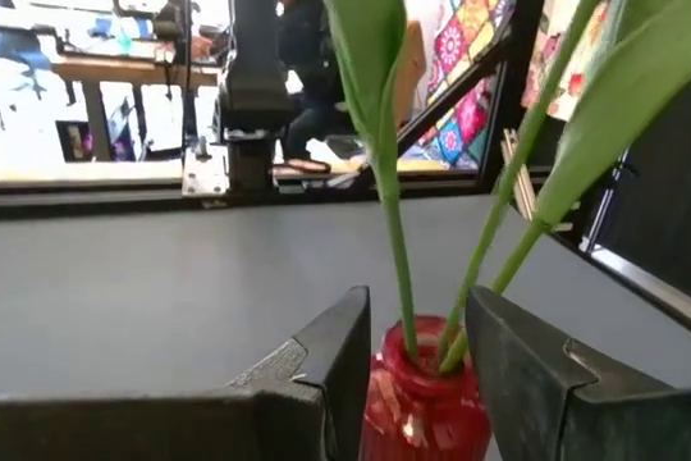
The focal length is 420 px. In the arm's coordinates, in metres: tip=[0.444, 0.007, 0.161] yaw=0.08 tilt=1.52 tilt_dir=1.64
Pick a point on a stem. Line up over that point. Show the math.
Stem: pixel (536, 228)
Going straight down, the gripper lands at: (402, 426)
Error right in the image ≈ 0.030 m
Error up in the image ≈ 0.009 m
Image right, in the arm's axes = (cos(yaw), sin(yaw)) = (cos(0.08), sin(0.08)) = (0.997, 0.080)
Image up, in the arm's axes = (-sin(yaw), cos(yaw)) = (-0.080, 0.997)
Move = error right × image right + error up × image up = 0.030 × (0.997, 0.080) + 0.009 × (-0.080, 0.997) = (0.029, 0.011) m
Goal = tip + move = (0.444, 0.007) + (0.029, 0.011) = (0.473, 0.018) m
Length of the move = √(0.029² + 0.011²) = 0.031 m
Lined up before moving (within 0.02 m)? 0.031 ≥ 0.02, so no
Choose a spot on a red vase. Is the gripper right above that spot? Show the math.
Red vase: pixel (425, 416)
Going straight down, the gripper lands at: (402, 426)
Error right in the image ≈ 0.006 m
Error up in the image ≈ 0.002 m
Image right, in the arm's axes = (cos(yaw), sin(yaw)) = (cos(0.08), sin(0.08)) = (0.997, 0.080)
Image up, in the arm's axes = (-sin(yaw), cos(yaw)) = (-0.080, 0.997)
Move = error right × image right + error up × image up = 0.006 × (0.997, 0.080) + 0.002 × (-0.080, 0.997) = (0.006, 0.002) m
Goal = tip + move = (0.444, 0.007) + (0.006, 0.002) = (0.450, 0.009) m
Length of the move = √(0.006² + 0.002²) = 0.006 m
Lined up (within 0.02 m)? 0.006 < 0.02, so yes
